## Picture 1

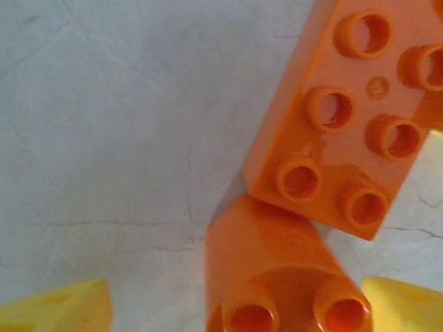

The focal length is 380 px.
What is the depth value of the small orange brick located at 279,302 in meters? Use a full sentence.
The distance from the camera to the small orange brick located at 279,302 is 0.067 metres.
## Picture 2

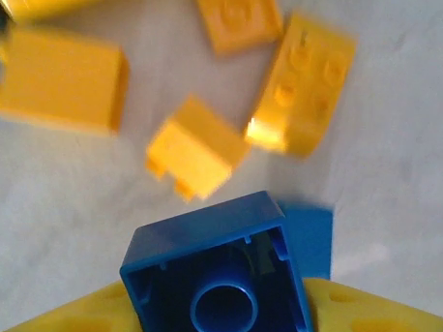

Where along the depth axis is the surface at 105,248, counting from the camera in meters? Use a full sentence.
The depth of the surface at 105,248 is 0.171 metres.
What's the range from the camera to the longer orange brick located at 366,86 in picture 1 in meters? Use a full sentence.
The distance between the lens and the longer orange brick located at 366,86 in picture 1 is 0.078 metres.
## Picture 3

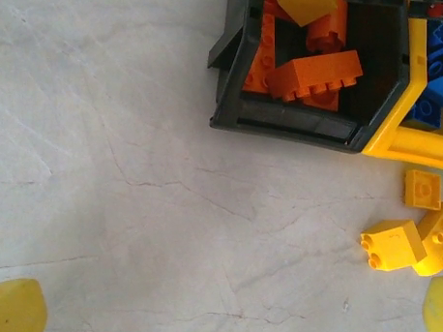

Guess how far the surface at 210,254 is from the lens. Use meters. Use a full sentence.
The camera depth at the surface at 210,254 is 0.267 metres.
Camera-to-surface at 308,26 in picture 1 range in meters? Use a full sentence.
The surface at 308,26 in picture 1 lies at roughly 0.089 metres from the camera.
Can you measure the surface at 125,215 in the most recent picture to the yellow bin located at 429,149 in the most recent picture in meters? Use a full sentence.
The real-world distance between the surface at 125,215 in the most recent picture and the yellow bin located at 429,149 in the most recent picture is approximately 0.236 metres.
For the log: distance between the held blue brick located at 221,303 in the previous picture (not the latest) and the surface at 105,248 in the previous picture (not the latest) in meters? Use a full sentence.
Measured point to point, the held blue brick located at 221,303 in the previous picture (not the latest) and the surface at 105,248 in the previous picture (not the latest) are 0.100 metres apart.
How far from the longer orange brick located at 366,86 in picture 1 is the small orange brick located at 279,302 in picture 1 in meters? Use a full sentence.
The actual distance between the small orange brick located at 279,302 in picture 1 and the longer orange brick located at 366,86 in picture 1 is close to 0.046 metres.
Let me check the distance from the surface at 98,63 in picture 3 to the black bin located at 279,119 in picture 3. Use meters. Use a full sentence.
Between the surface at 98,63 in picture 3 and the black bin located at 279,119 in picture 3, the distance is 0.129 metres.
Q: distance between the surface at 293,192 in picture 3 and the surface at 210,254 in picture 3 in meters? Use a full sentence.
The segment joining the surface at 293,192 in picture 3 and the surface at 210,254 in picture 3 has a length of 0.082 metres.
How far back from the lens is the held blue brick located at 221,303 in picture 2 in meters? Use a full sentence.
From where the picture was taken, the held blue brick located at 221,303 in picture 2 is about 0.085 metres away.
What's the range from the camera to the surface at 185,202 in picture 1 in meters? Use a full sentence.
The distance from the camera to the surface at 185,202 in picture 1 is 0.102 metres.
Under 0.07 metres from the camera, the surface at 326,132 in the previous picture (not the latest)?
no
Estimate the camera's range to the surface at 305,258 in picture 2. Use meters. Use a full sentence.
The surface at 305,258 in picture 2 has a depth from the camera of 0.151 metres.
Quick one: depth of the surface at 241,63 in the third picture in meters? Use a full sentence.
Along the camera's viewing axis, the surface at 241,63 in the third picture is 0.220 metres out.
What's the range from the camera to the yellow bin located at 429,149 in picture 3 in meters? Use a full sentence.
Relative to the camera, the yellow bin located at 429,149 in picture 3 sits at a depth of 0.295 metres.
